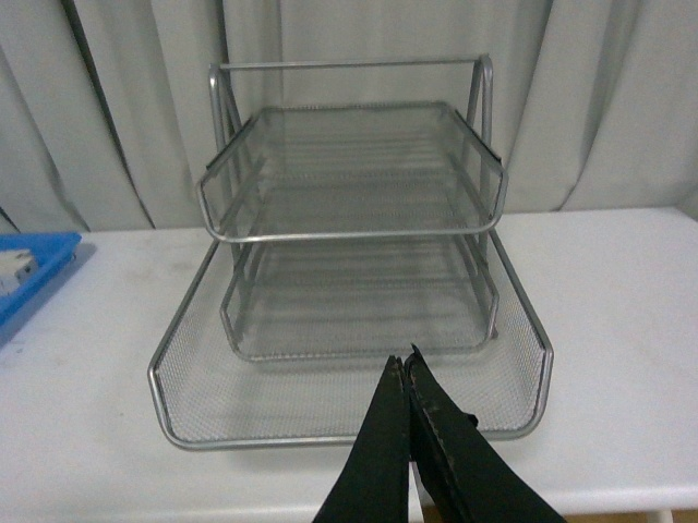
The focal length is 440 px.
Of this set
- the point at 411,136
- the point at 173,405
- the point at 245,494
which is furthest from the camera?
the point at 411,136

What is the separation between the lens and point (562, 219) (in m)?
0.70

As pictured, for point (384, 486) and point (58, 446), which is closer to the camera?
point (384, 486)

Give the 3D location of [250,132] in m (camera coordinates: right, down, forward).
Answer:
(-0.122, -0.166, 0.534)

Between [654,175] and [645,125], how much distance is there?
0.09m

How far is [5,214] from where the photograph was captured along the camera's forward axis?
0.69 m

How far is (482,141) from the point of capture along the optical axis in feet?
1.44

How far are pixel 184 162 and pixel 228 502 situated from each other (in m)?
0.48

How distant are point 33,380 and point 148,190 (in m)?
0.32

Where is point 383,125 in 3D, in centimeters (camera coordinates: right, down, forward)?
(4.8, -20.3, 62.3)

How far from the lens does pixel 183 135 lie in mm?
602

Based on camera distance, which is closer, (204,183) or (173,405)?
(173,405)

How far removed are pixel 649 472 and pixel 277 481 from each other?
0.29 metres

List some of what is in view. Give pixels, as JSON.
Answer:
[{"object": "rack", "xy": [349, 241]}]

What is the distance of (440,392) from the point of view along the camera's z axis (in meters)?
0.08

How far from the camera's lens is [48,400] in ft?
1.39

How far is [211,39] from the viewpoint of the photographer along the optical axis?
0.54 m

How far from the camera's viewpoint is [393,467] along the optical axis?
0.216 feet
